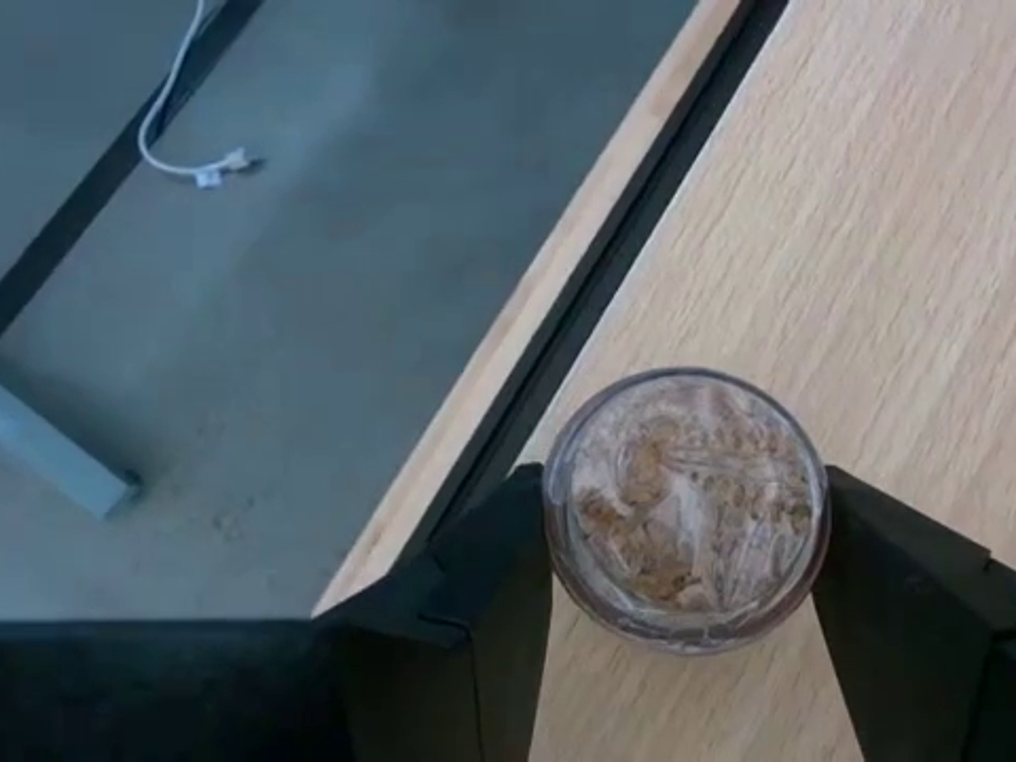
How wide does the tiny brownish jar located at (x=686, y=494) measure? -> The tiny brownish jar located at (x=686, y=494) measures 3.7 centimetres across.
